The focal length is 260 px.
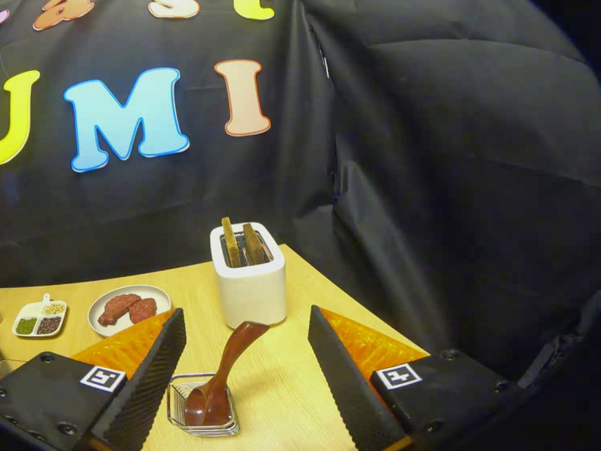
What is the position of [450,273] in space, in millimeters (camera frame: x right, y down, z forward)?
(471, 171, 675)

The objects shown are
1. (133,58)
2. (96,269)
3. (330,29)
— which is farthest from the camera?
(330,29)

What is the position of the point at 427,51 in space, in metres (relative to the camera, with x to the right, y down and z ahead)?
(0.413, -0.538, 0.499)

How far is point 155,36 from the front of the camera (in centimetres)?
46.9

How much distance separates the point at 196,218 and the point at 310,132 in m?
0.51

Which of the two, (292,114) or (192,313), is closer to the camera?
(192,313)

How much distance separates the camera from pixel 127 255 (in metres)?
0.63

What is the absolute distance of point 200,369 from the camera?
336 millimetres

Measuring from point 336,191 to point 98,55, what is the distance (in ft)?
3.17

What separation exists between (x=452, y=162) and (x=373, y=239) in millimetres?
388

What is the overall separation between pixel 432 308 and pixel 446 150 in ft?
1.79

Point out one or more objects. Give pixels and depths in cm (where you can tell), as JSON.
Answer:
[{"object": "white toaster", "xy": [250, 277], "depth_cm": 39.1}, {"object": "wooden table", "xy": [284, 409]}, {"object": "wooden spoon", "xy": [222, 377], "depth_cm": 21.8}, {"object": "wire chopstick holder", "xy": [203, 405]}]

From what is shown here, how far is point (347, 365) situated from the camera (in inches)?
3.49

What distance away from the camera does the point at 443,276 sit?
0.70 m

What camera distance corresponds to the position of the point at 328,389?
311 millimetres

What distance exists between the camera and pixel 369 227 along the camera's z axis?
857mm

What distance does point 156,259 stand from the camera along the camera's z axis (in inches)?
26.98

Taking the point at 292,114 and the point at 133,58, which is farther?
the point at 292,114
